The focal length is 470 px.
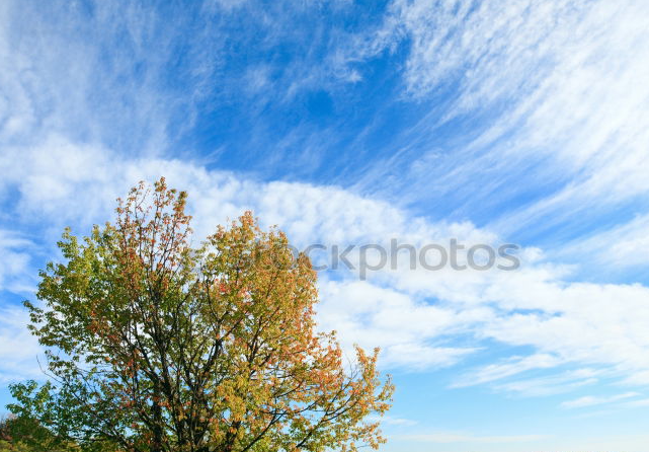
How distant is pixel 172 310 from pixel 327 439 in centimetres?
770

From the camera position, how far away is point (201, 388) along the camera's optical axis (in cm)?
1801

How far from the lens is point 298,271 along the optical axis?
19.4 meters

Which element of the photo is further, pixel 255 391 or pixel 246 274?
pixel 246 274

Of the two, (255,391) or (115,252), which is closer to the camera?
(255,391)

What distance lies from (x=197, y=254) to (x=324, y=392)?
742 centimetres

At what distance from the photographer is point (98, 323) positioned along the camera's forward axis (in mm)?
18056

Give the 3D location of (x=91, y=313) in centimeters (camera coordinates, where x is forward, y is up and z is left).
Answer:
(1826, -346, 880)

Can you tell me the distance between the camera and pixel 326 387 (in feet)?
56.8

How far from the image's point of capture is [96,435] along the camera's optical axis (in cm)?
1767

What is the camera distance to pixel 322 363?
18.0 metres

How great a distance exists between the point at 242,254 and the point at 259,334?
3.28 m

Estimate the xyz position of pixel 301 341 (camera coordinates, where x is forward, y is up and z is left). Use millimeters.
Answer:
(18248, -4602, 891)

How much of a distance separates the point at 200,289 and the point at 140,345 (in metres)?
3.09

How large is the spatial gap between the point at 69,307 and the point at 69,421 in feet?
13.7

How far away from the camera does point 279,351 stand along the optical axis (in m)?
18.2

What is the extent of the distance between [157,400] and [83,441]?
3138 mm

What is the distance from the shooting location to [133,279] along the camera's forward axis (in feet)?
60.3

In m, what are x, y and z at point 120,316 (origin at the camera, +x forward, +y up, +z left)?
(18.24, -3.59, 7.71)

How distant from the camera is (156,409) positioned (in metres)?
18.0
